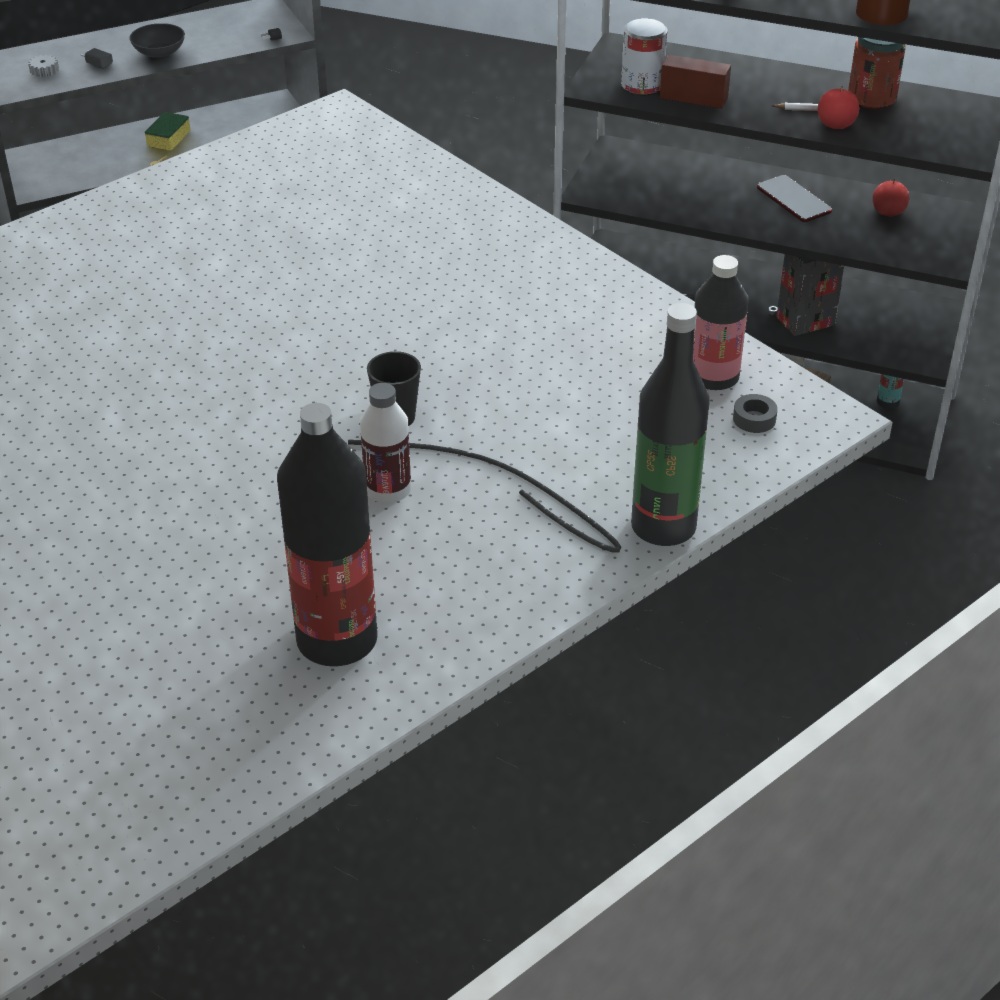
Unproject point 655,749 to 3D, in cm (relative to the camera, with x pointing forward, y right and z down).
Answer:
(267.8, 24.6, 39.5)

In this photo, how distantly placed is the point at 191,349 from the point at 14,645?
54.3 centimetres

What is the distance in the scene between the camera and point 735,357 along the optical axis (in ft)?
6.96

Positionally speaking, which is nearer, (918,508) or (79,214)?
(79,214)

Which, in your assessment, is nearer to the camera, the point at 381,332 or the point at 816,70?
the point at 381,332

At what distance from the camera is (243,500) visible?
199.3 centimetres

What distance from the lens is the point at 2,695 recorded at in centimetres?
176.7

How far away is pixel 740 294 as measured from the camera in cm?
207.2

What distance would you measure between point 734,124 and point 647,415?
3.875ft

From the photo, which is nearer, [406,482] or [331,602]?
[331,602]

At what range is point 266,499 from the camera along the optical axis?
6.544 feet

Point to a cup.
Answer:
[399,376]

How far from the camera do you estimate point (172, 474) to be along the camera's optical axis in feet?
6.66

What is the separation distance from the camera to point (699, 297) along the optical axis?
2084 millimetres

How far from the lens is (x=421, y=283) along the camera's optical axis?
91.57 inches

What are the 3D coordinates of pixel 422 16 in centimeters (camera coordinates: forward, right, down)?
(453.9, -20.8, -129.8)

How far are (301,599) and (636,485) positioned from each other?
0.41m

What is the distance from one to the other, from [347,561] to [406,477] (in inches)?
11.62
